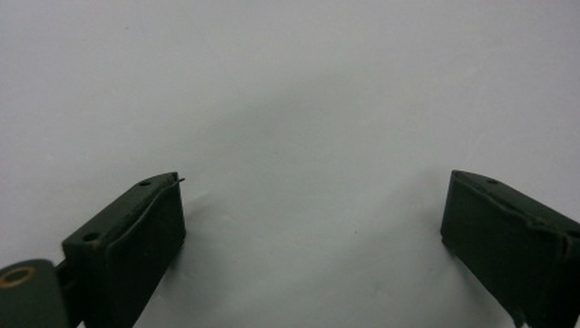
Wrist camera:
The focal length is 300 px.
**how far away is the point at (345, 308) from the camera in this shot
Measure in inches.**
The point at (345, 308) sits about 3.5 in away.

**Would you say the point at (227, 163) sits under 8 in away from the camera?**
yes

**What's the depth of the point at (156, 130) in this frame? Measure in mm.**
It's 117 mm away.

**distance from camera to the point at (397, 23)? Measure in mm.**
That's 149 mm.

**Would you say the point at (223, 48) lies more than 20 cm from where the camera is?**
no

